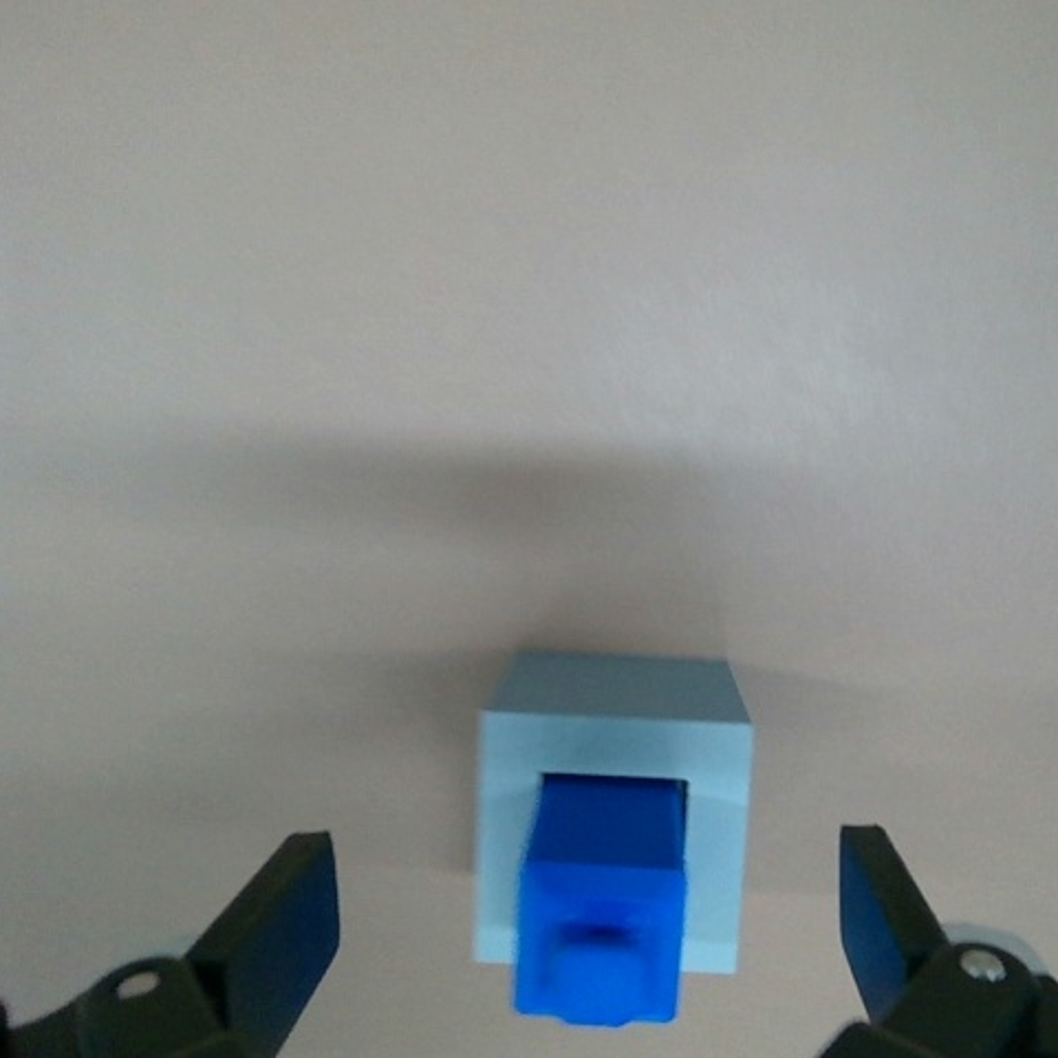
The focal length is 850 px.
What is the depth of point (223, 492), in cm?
34.4
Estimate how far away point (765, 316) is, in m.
0.339
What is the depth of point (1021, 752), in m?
0.365
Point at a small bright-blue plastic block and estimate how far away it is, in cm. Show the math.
Position in the image: (602, 869)
Endpoints: (521, 897), (684, 905)
Size in the image = √((684 − 521)² + (905 − 897)²) = 163 px
Real size ≈ 4.3 cm
Distance from the camera = focal length × real size ÷ size in the image = 850 × 4.3 ÷ 163 = 22.4 cm
